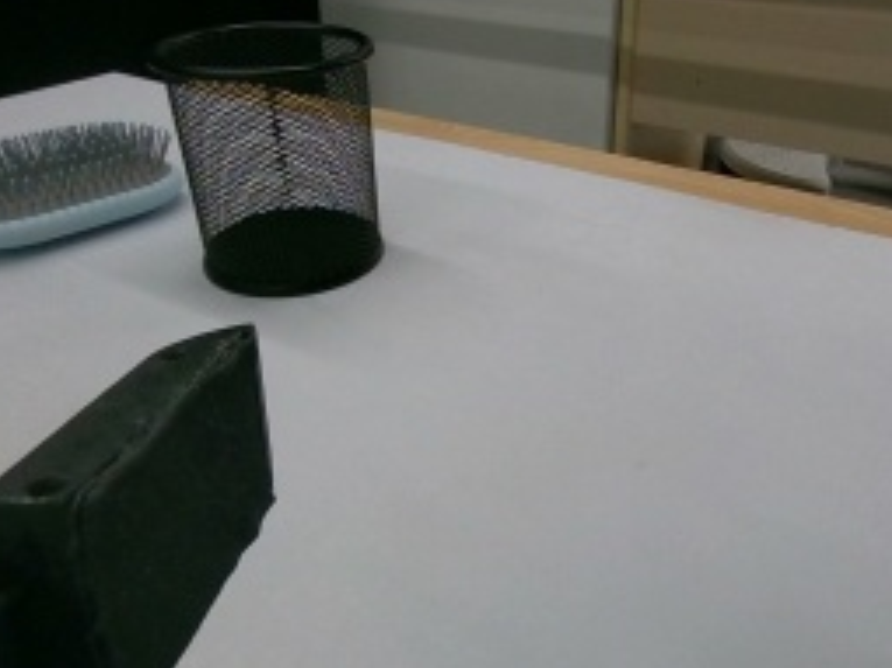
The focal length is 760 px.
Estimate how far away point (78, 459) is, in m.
0.065
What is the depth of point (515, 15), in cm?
154.0
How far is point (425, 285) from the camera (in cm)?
33.9
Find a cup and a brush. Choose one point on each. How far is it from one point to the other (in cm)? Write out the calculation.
Cup: at (267, 78), depth ≈ 28.2 cm
Brush: at (36, 187), depth ≈ 37.5 cm
Offset across the image ≈ 14.9 cm
Depth offset = 37.5 - 28.2 = 9.3 cm
Distance = √(offset across the image² + depth offset²) = √(14.9² + 9.3²) = 17.6 cm
